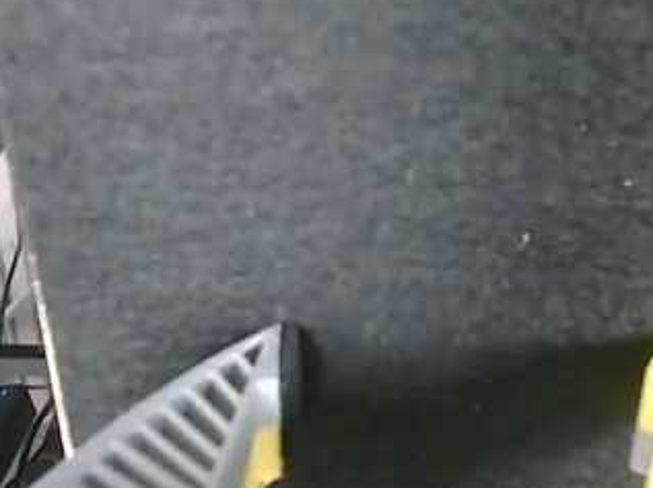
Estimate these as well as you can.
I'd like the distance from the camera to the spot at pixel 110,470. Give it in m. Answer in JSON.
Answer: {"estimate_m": 0.097}
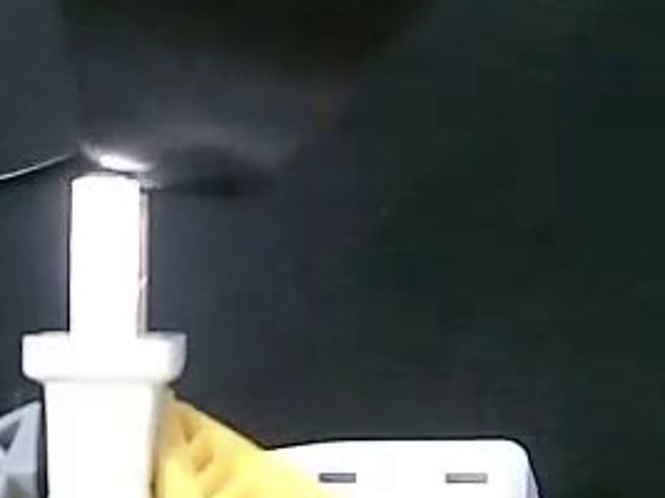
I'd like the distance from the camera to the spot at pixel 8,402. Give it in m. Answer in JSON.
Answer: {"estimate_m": 0.256}
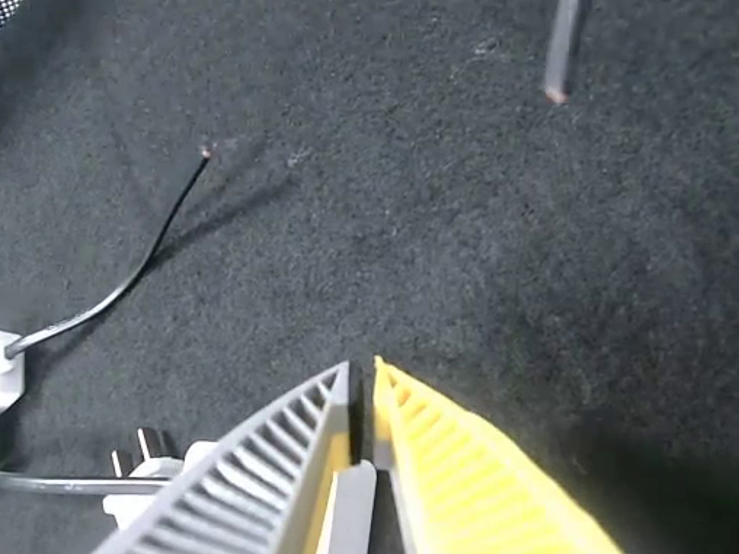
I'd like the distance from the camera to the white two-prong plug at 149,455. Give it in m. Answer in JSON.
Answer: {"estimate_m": 0.205}
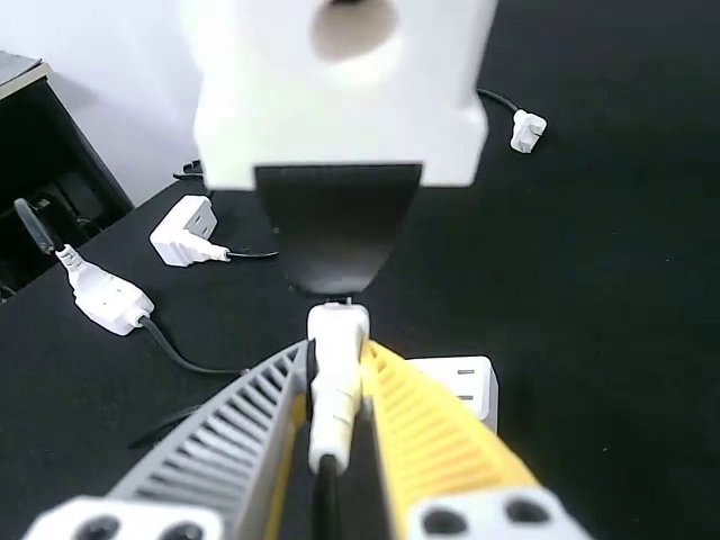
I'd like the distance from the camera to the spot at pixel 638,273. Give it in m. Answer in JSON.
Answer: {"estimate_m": 0.247}
